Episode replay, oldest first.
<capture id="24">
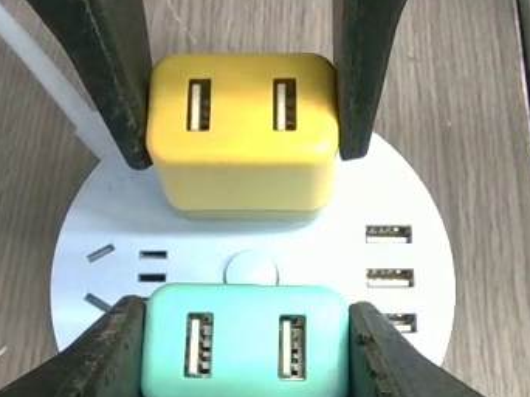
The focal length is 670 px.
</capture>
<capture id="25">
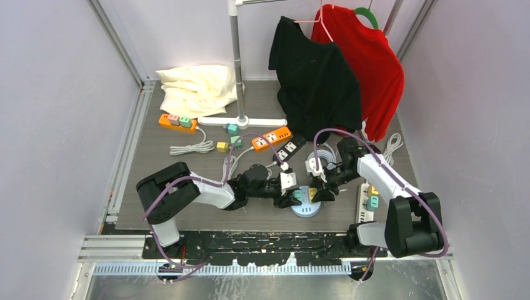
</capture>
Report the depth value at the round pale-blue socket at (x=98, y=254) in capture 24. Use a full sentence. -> The round pale-blue socket at (x=98, y=254) in capture 24 is at a depth of 18.2cm.
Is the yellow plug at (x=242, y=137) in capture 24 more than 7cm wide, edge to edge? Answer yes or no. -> No.
